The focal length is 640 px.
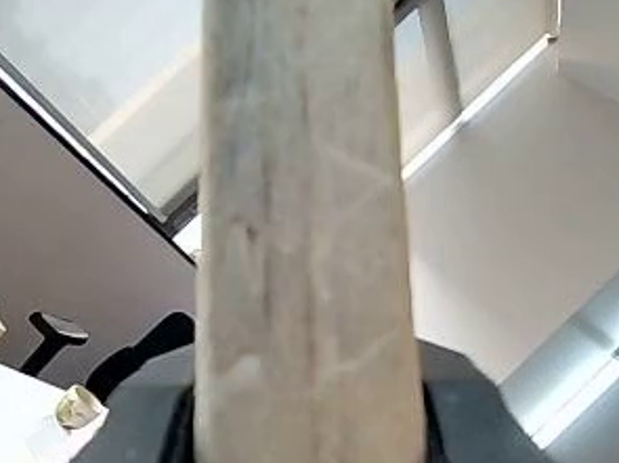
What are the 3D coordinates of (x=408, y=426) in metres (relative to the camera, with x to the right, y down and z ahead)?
(0.011, 0.021, 0.065)

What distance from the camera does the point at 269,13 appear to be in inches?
3.33

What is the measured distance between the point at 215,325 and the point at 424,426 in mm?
26

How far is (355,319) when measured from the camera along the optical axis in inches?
2.73

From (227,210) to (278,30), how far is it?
0.081ft

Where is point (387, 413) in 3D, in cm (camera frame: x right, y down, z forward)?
(0.8, 1.9, 6.6)

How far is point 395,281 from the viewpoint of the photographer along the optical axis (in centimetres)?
7.1

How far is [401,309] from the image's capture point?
70mm

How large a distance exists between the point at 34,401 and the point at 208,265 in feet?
2.57

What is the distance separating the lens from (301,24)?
84 millimetres

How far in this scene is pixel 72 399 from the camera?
2.523 ft

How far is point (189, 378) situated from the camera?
75 mm

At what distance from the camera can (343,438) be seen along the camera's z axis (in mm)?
65

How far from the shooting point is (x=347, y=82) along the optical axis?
8.0 centimetres

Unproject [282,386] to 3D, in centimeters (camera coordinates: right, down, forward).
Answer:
(-0.3, 1.7, 6.7)

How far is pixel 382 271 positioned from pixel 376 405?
15 mm
